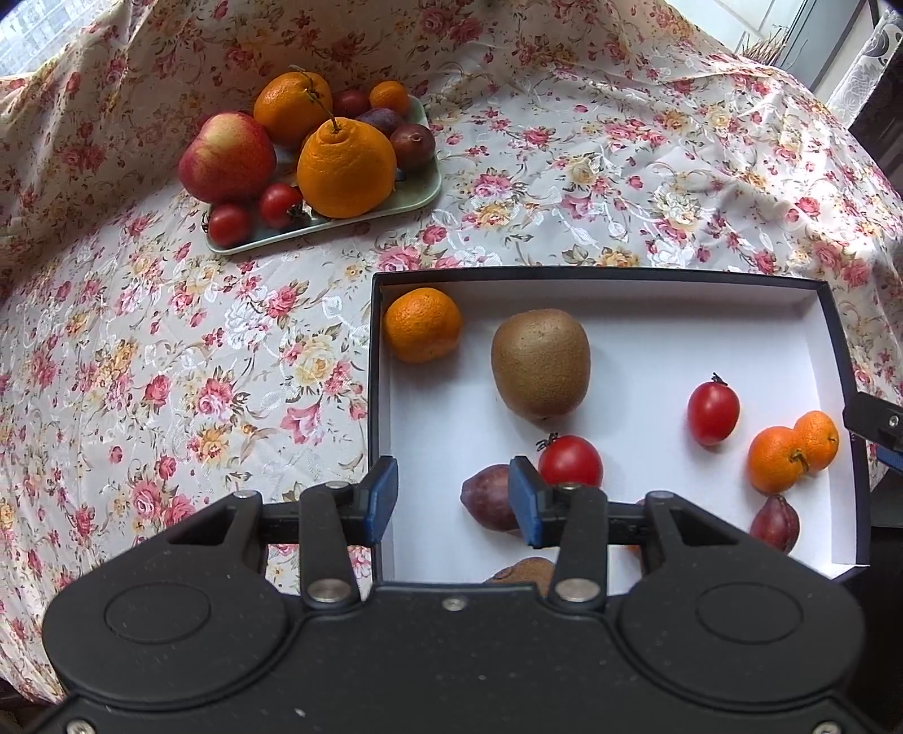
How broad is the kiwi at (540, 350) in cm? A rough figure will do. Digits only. 5
